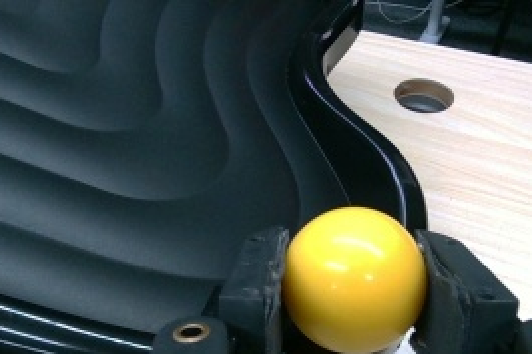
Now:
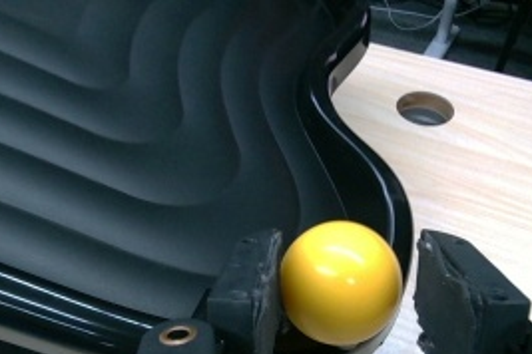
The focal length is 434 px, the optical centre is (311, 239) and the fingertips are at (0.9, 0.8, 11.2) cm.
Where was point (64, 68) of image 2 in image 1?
[22, 50]
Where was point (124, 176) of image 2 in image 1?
[94, 171]
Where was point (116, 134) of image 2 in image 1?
[85, 122]
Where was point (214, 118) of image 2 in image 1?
[196, 105]
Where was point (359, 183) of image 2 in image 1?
[363, 168]
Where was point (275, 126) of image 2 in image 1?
[266, 113]
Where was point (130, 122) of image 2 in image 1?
[102, 108]
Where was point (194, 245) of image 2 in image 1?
[181, 245]
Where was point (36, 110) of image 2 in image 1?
out of view
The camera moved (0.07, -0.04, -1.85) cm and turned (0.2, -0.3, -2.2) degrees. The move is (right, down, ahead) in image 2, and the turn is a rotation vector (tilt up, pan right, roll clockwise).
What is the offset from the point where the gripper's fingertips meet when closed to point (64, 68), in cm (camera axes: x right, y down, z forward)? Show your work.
In image 1: (22, 50)
Lens distortion: small
Without the rotation = (22, 50) rotated by (-0.2, 0.3, 2.2) degrees = (33, 42)
Disparity in x = 33 − 64 = -31 px
Pixels from centre = 33 − 311 = -278 px
Depth = (focal length × move right − pixels from centre × move ahead) / disparity = (434 × 0.07 − (-278) × (-1.85)) / (-31) = (30.38 − 514.3) / (-31) = -483.92 / (-31) = 15.6 cm
Right of the camera = (x − centre x) × depth / focal length = (64 − 311) × 15.6 / 434 = -8.9 cm
Down from the camera = (y − centre y) × depth / focal length = (68 − 239) × 15.6 / 434 = -6.1 cm
Offset = (right, down, depth) − fingertips = (-8.9, -6.1, 15.6) − (0.9, 0.8, 11.2) = (-9.8, -6.9, 4.4) cm
Between the fingers? no
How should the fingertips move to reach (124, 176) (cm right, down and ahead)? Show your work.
In image 1: (94, 171)
Lens distortion: small
Without the rotation = (94, 171) rotated by (-0.2, 0.3, 2.2) degrees = (100, 165)
Disparity in x = 100 − 124 = -24 px
Pixels from centre = 100 − 311 = -211 px
Depth = (focal length × move right − pixels from centre × move ahead) / disparity = (434 × 0.07 − (-211) × (-1.85)) / (-24) = (30.38 − 390.35) / (-24) = -359.97 / (-24) = 15.0 cm
Right of the camera = (x − centre x) × depth / focal length = (124 − 311) × 15.0 / 434 = -6.5 cm
Down from the camera = (y − centre y) × depth / focal length = (176 − 239) × 15.0 / 434 = -2.2 cm
Offset = (right, down, depth) − fingertips = (-6.5, -2.2, 15.0) − (0.9, 0.8, 11.2) = (-7.4, -3.0, 3.8) cm
Between the fingers? no
